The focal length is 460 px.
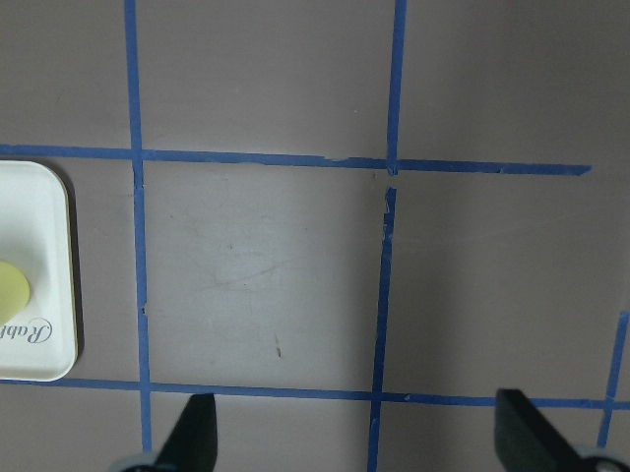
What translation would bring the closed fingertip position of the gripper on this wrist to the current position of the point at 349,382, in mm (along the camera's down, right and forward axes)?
(92, 21, 314)

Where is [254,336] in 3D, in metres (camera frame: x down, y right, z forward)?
(0.101, -0.064, 0.465)

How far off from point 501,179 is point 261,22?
0.861 ft

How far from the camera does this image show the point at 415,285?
0.452m

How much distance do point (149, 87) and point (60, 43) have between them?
0.285 feet

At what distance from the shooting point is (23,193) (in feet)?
1.428

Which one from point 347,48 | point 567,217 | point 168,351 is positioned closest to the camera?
point 347,48

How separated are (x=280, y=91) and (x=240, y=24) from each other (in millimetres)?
67

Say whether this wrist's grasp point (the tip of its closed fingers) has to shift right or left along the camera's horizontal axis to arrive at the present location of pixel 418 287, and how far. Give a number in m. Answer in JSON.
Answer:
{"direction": "right", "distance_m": 0.088}

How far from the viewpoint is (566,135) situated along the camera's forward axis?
16.54 inches

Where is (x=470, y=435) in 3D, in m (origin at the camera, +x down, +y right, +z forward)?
(0.210, 0.162, 0.484)

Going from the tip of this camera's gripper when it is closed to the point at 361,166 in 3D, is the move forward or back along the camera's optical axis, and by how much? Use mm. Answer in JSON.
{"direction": "forward", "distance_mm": 269}

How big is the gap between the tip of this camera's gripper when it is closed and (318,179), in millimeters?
294

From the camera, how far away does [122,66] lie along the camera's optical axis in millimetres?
414

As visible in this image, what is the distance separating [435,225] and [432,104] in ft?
0.369

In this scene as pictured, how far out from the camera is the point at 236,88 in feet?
1.366

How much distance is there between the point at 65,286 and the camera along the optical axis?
454 mm

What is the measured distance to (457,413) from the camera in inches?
18.85

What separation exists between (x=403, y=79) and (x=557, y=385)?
34.7 cm

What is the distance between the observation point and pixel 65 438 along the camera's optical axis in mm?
492

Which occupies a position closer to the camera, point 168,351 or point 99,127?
point 99,127

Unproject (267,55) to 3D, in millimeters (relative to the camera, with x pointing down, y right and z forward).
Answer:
(-164, -45, 410)

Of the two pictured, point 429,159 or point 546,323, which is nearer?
point 429,159

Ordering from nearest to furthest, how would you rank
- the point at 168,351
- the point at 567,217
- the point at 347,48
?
1. the point at 347,48
2. the point at 567,217
3. the point at 168,351

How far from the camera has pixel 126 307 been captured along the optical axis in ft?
1.513

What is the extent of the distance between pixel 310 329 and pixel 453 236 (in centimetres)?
16.9
